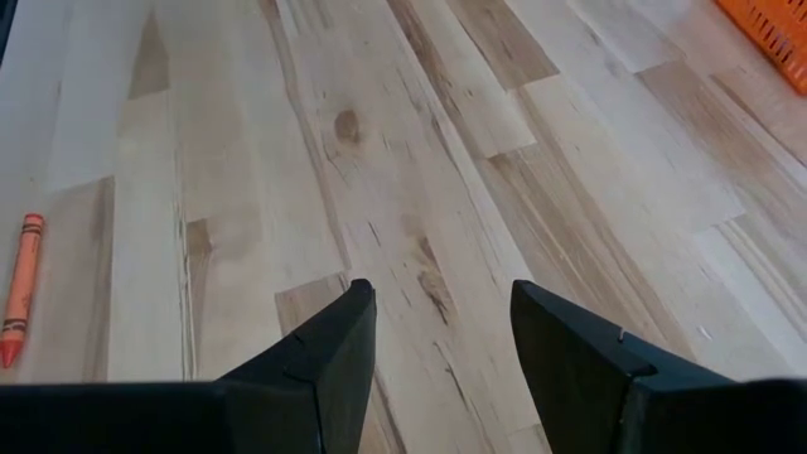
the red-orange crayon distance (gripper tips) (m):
0.250
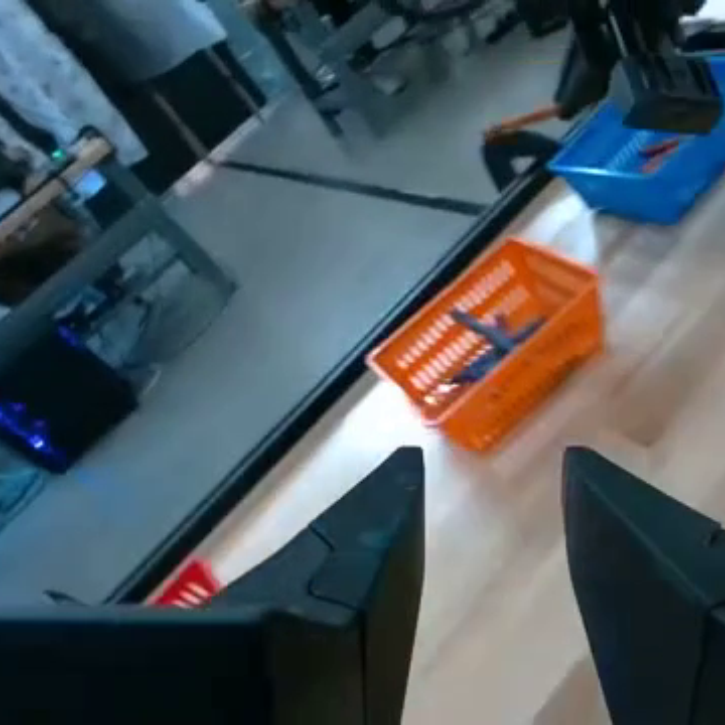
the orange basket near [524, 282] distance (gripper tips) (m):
0.425
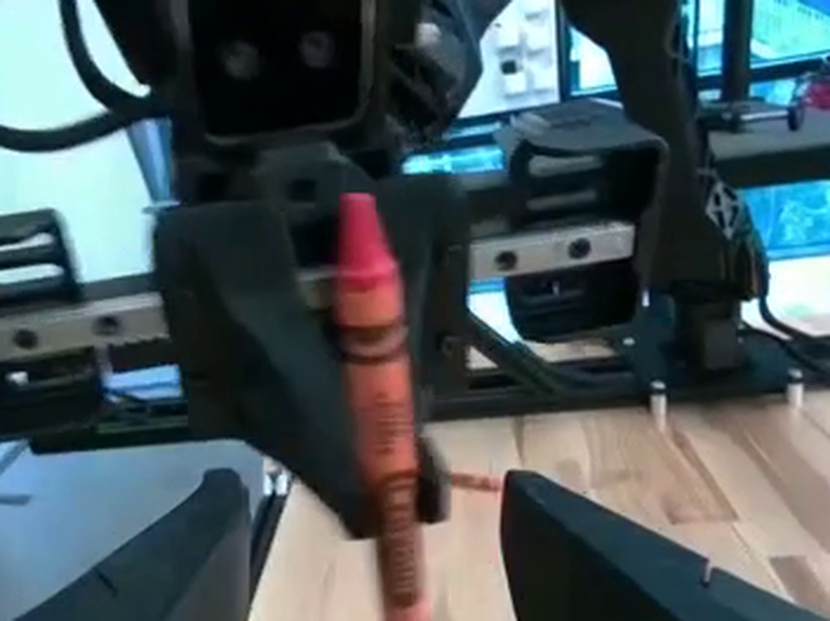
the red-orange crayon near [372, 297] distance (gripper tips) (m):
0.029
